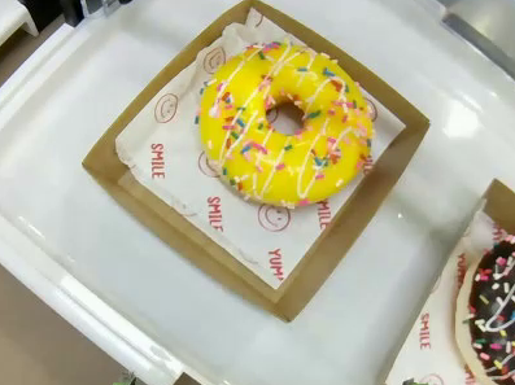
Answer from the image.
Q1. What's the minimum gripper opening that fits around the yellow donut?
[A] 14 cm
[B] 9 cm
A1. B

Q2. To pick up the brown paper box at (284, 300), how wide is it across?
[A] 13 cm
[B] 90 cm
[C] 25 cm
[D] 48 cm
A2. A

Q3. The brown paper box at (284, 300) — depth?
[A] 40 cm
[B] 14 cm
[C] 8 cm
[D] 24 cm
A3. D

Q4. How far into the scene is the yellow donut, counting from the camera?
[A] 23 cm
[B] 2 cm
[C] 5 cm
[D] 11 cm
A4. A

